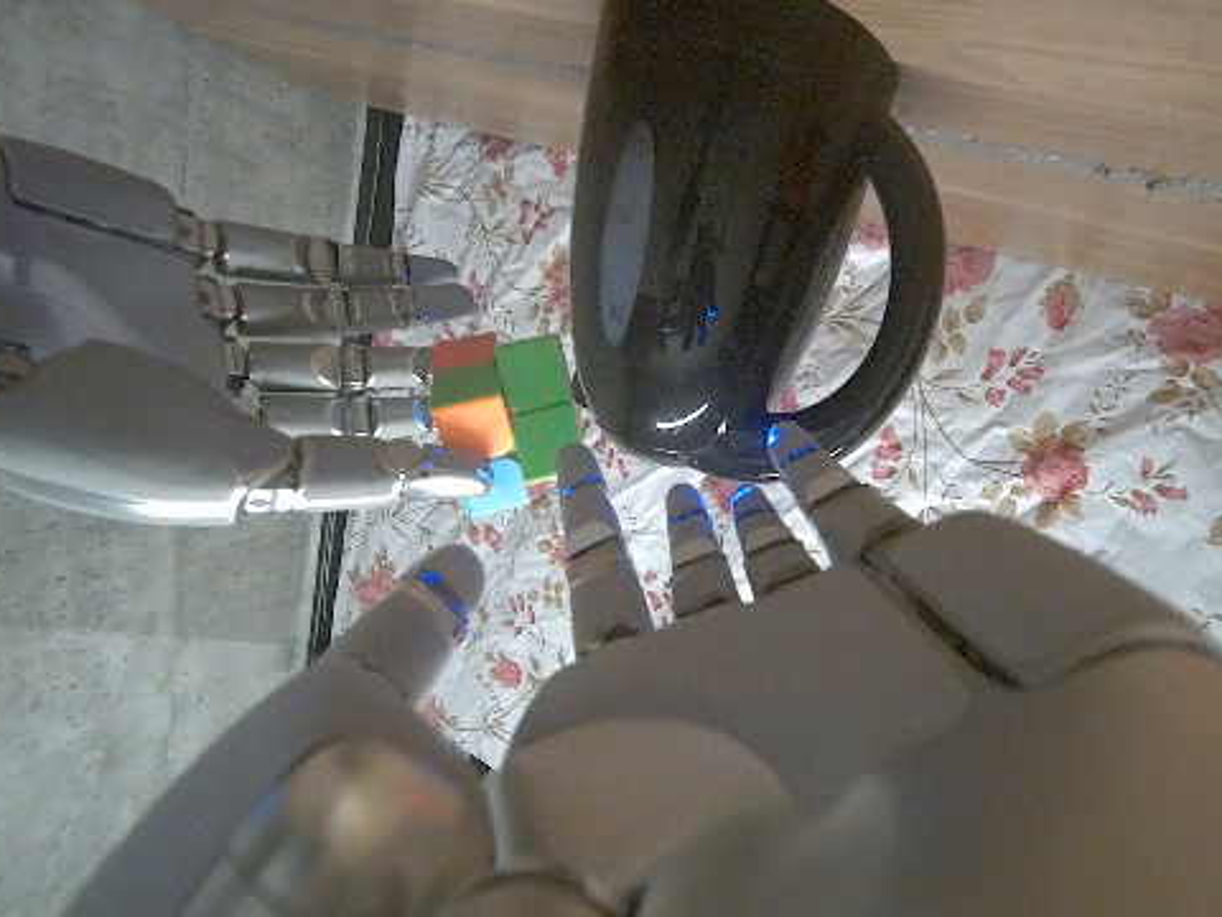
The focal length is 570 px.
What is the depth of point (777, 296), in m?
0.287
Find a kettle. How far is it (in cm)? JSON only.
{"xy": [724, 230], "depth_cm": 26.0}
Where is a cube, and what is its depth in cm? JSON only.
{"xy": [502, 419], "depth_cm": 20.8}
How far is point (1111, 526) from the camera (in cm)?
53.3
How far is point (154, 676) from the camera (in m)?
0.801
